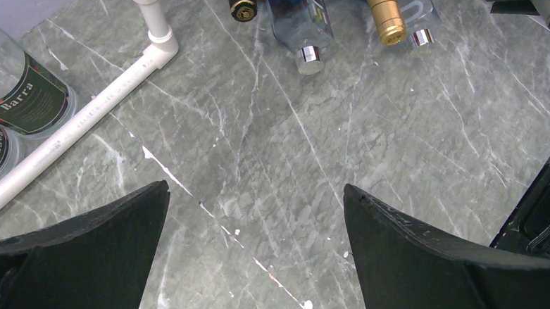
Q1. which way should the gripper go, right or left, to line up with the silver cap located at 310,65?
A1. Right.

Q2. The silver cap located at 310,65 is the goal: which vertical direction on screen gets the gold-capped dark bottle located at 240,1 there?
A2. Down.

Q3. Say left or right: where is the gold-capped dark bottle relative to the gripper in the picture?
A3. Left.

